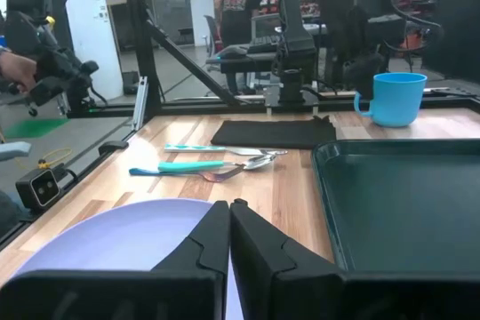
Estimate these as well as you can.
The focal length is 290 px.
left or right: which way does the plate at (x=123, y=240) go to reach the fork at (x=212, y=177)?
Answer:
Right
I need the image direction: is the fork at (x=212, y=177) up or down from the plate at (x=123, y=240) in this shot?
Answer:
Up
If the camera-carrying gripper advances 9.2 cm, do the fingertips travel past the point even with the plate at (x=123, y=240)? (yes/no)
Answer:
No
